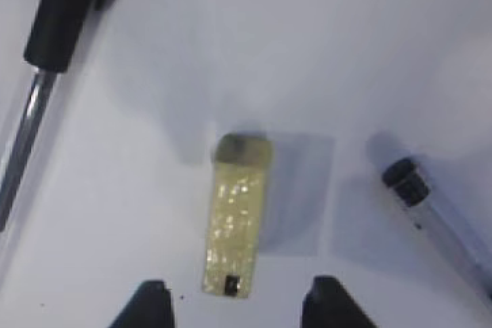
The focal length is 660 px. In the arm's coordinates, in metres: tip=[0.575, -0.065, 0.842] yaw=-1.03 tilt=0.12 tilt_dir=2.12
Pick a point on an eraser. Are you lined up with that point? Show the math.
Eraser: at (239, 216)
Going straight down, the gripper lands at: (245, 227)
Error right in the image ≈ -0.001 m
Error up in the image ≈ 0.003 m
Image right, in the arm's axes = (cos(yaw), sin(yaw)) = (cos(-1.03), sin(-1.03)) = (0.515, -0.857)
Image up, in the arm's axes = (-sin(yaw), cos(yaw)) = (0.857, 0.515)
Move = error right × image right + error up × image up = -0.001 × (0.515, -0.857) + 0.003 × (0.857, 0.515) = (0.002, 0.002) m
Goal = tip + move = (0.575, -0.065) + (0.002, 0.002) = (0.577, -0.063) m
Distance to move = √(0.002² + 0.002²) = 0.003 m
Lined up (within 0.02 m)? 0.003 < 0.02, so yes
